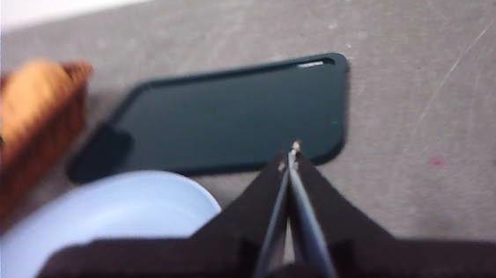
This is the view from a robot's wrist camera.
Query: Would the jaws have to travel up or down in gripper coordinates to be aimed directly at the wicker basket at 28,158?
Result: down
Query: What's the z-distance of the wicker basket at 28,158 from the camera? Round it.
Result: approximately 36 centimeters
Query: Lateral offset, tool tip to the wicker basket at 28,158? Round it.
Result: 24 centimeters left
